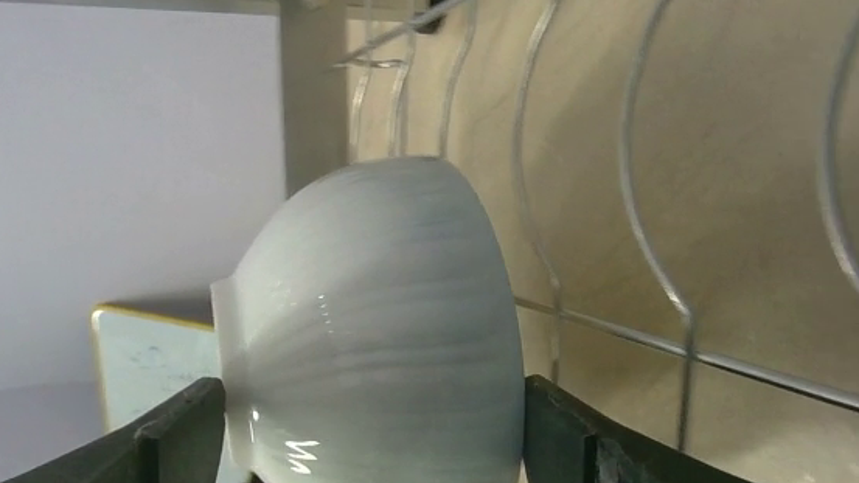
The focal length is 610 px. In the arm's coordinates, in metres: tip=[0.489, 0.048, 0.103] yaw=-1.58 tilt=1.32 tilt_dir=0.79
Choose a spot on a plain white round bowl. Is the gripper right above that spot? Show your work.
Plain white round bowl: pixel (367, 316)
Spot straight below the gripper: (370, 389)
Gap right in the picture ~ 0.020 m
Gap up in the picture ~ 0.021 m
Picture right, in the arm's axes = (cos(yaw), sin(yaw)) = (cos(-1.58), sin(-1.58)) = (-0.009, -1.000)
Picture up, in the arm's axes = (-sin(yaw), cos(yaw)) = (1.000, -0.009)
Move = gap right * picture right + gap up * picture up = 0.020 * (-0.009, -1.000) + 0.021 * (1.000, -0.009) = (0.021, -0.020) m
Target = tip + move = (0.489, 0.048) + (0.021, -0.020) = (0.510, 0.028) m
Distance to move = sqrt(0.021**2 + (-0.020)**2) = 0.029 m
Lined up (within 0.02 m)? 0.029 >= 0.02, so no
